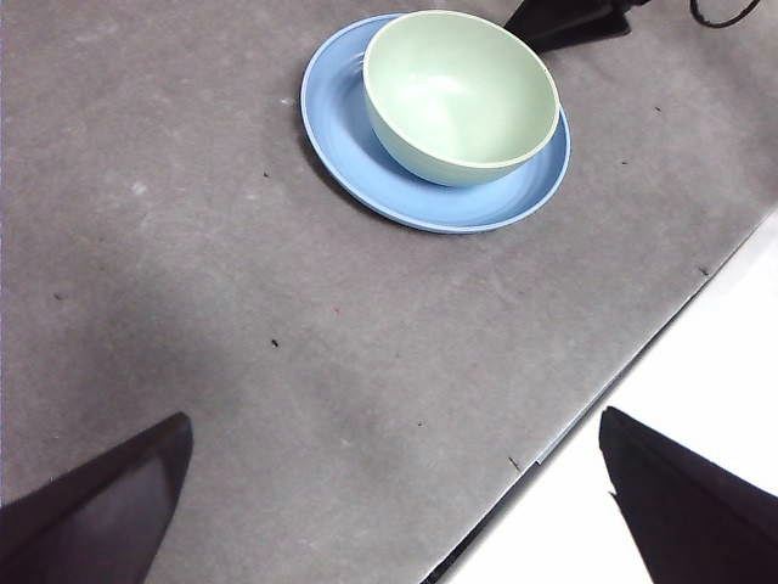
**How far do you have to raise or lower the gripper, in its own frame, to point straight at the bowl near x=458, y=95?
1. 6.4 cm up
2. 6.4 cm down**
1

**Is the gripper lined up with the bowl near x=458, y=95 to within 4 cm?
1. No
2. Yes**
1

